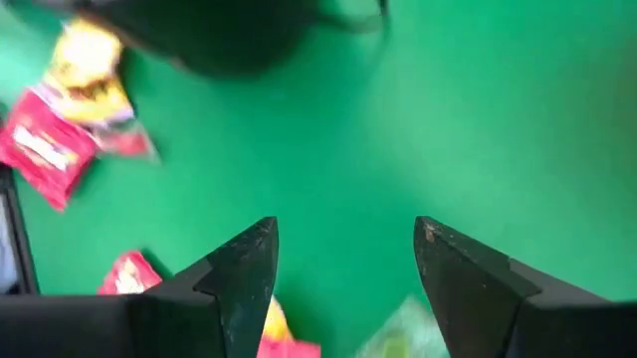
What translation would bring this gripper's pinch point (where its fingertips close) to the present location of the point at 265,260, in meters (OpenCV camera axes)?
(-0.024, 0.003, -0.024)

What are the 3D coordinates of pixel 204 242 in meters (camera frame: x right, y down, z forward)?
(-0.091, 0.052, 0.261)

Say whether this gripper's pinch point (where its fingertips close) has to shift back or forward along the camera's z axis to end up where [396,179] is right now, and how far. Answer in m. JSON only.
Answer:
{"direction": "forward", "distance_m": 0.115}

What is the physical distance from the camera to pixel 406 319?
0.21 m

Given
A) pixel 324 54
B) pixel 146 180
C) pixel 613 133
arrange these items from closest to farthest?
pixel 613 133, pixel 324 54, pixel 146 180

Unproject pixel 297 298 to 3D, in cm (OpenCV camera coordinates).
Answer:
(-1.5, 8.8, 23.4)

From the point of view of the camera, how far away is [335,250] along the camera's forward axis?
0.23 metres

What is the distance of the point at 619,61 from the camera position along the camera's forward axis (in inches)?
7.72

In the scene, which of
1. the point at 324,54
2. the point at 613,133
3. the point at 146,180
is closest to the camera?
the point at 613,133

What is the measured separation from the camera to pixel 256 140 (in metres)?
0.26

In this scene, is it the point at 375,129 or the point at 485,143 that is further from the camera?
the point at 375,129

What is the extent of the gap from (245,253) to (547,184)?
0.661 feet

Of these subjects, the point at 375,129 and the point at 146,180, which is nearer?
the point at 375,129

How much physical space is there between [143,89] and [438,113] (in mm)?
258

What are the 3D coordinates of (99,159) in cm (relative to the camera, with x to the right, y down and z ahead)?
(-20.6, -1.6, 30.3)

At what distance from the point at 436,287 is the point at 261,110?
0.669 feet

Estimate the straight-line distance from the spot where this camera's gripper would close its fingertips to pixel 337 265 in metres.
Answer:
0.13

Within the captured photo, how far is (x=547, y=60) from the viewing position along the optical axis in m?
0.21

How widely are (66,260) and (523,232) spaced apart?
378 millimetres

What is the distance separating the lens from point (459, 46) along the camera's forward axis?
22.4 cm

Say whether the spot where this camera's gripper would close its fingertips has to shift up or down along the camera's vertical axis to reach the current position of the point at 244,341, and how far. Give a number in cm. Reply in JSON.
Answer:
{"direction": "down", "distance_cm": 1.8}

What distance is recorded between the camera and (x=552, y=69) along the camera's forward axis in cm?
20.6

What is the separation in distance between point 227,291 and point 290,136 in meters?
0.20

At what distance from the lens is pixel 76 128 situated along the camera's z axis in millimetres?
290

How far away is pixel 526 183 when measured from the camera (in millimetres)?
202

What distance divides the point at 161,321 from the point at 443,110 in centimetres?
21.9
